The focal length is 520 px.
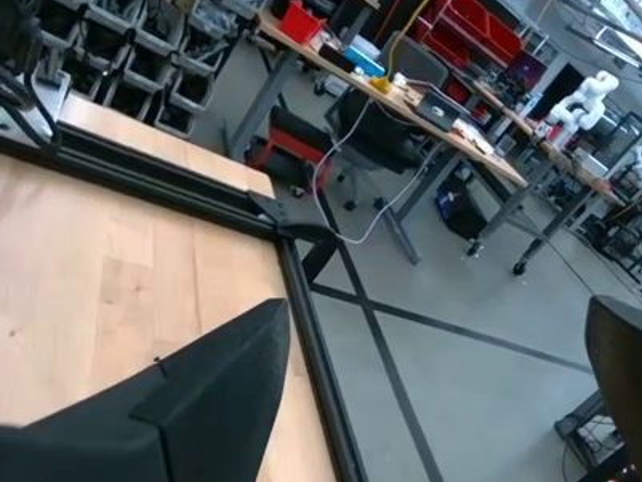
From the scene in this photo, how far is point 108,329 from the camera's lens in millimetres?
451

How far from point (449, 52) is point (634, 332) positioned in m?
4.53

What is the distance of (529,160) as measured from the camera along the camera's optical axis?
3.52 m

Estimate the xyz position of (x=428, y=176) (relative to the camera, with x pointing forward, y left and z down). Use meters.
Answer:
(3.124, -0.664, -0.394)

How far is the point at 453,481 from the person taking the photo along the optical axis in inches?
69.51

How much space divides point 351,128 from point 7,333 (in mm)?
2467

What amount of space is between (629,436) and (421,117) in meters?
2.45

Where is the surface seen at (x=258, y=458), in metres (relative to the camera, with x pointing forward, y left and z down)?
(0.091, 0.010, 0.037)

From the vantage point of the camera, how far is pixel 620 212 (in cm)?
449.4

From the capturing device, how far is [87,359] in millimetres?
420

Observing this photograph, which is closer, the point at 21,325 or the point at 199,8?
the point at 21,325

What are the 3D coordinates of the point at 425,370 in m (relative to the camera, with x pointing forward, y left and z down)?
(2.187, -0.448, 0.553)

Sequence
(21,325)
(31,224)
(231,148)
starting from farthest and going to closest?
1. (231,148)
2. (31,224)
3. (21,325)

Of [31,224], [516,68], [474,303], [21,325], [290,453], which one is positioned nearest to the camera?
[21,325]

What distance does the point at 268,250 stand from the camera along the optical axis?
0.67 m

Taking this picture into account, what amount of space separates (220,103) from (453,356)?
6.152 feet

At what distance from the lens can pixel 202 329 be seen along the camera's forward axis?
0.51 m

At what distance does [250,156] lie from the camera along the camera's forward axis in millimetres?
2641

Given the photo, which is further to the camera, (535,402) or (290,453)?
(535,402)

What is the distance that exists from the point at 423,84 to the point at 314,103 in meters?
1.60

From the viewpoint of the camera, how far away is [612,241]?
451.7cm

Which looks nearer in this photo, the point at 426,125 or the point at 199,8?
the point at 199,8

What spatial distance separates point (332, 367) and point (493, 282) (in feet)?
10.17
